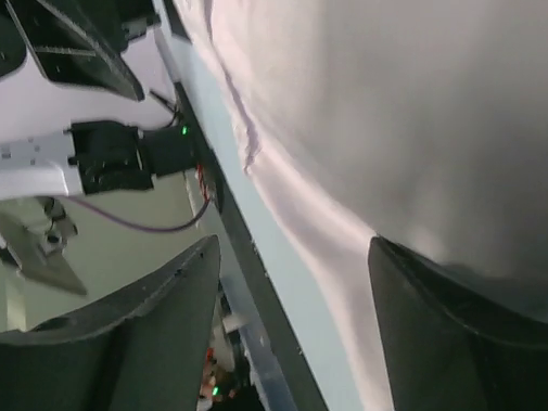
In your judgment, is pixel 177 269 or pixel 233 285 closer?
pixel 177 269

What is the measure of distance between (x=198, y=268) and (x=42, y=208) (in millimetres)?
994

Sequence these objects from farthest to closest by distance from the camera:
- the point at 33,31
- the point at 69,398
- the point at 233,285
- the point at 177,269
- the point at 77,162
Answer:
1. the point at 233,285
2. the point at 77,162
3. the point at 33,31
4. the point at 177,269
5. the point at 69,398

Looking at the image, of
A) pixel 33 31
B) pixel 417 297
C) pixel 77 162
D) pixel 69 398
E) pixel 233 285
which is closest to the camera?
pixel 69 398

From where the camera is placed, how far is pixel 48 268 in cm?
98.1

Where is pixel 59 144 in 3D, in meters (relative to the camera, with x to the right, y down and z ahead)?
(-0.250, -0.072, 0.505)

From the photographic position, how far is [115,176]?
1.692 feet

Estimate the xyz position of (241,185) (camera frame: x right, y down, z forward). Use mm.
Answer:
(-32, -20, 413)

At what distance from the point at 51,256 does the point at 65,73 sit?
871 mm

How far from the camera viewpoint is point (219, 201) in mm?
531

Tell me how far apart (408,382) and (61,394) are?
0.073 m

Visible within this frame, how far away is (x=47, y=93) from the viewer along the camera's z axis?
769 millimetres

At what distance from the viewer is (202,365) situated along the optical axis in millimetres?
121

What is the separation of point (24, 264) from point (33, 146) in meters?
0.468

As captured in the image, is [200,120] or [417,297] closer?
[417,297]

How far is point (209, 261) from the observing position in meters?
0.130

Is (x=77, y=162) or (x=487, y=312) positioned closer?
(x=487, y=312)

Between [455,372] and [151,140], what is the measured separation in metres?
0.527

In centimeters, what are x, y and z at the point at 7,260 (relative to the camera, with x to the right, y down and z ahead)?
(-51.2, 10.6, 84.1)

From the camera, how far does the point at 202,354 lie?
0.120m

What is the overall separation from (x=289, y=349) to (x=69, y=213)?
839 mm

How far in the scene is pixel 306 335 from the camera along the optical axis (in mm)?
344

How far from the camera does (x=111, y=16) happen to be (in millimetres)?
295
